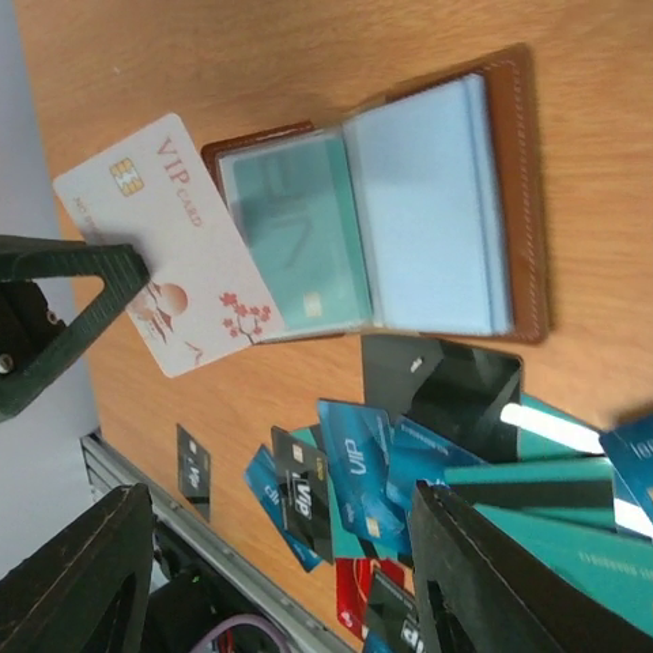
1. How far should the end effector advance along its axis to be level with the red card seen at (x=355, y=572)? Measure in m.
Roughly 0.16 metres
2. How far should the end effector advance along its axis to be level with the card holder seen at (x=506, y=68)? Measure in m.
Roughly 0.14 metres
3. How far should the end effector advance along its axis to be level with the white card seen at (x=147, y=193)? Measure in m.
Roughly 0.12 metres
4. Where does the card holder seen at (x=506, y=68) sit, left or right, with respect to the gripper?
Right
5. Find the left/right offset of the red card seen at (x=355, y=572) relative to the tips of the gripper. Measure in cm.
Right: 5 centimetres
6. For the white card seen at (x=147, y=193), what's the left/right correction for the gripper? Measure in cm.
Left: 5 centimetres
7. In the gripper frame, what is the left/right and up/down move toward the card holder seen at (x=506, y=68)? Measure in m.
Right: 0.08 metres and up: 0.07 metres
